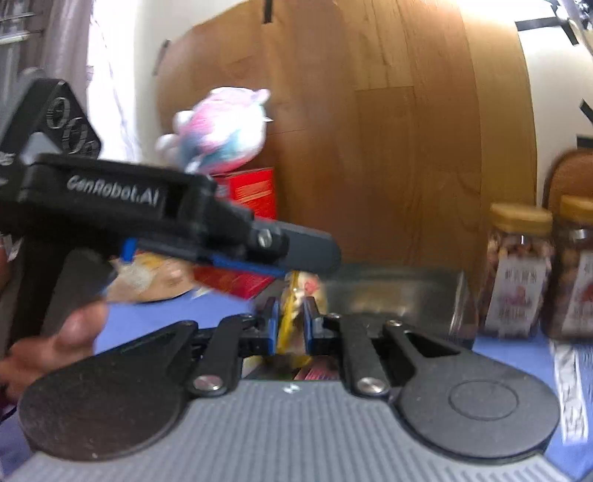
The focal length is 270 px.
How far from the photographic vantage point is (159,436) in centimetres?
3.7

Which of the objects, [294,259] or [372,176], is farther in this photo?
[372,176]

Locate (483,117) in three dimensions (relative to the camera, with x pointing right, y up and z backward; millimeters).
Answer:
(247, 151, -261)

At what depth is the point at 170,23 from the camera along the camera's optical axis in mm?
475

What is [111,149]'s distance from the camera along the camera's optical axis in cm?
60.4

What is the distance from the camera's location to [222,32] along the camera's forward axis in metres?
0.42

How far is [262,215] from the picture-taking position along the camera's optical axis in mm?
422

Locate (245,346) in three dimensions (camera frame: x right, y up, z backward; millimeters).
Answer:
(-14, -36, -85)

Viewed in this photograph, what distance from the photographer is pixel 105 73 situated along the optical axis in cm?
53.2

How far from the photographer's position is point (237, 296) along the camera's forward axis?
0.42 meters

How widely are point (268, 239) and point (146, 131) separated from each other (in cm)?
71.9

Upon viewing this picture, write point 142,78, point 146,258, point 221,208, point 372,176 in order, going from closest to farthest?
point 221,208, point 372,176, point 146,258, point 142,78

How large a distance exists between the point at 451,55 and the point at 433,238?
0.844 ft

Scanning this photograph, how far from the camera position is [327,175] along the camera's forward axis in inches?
16.39

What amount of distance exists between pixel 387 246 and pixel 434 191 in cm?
11.2

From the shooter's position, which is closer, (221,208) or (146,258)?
(221,208)

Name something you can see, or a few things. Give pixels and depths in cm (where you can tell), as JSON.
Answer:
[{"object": "shallow metal tray", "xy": [388, 289], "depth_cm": 29.5}, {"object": "yellow strip", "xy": [287, 319]}, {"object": "wooden board", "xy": [370, 129], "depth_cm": 35.3}, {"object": "red box", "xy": [252, 192], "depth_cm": 39.7}, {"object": "plush toy", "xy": [218, 129], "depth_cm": 34.5}]

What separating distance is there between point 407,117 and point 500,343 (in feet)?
1.00
